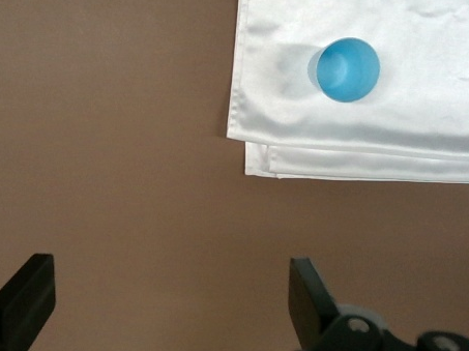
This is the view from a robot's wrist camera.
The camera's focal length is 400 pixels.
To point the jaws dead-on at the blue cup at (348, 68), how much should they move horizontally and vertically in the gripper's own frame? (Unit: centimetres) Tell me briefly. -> Shift 18.5 cm to the right and 10.0 cm up.
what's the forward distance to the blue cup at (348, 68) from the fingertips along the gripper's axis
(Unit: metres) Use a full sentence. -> Measured along the approach axis, the fingertips are short of the blue cup at (348, 68) by 0.312 m.
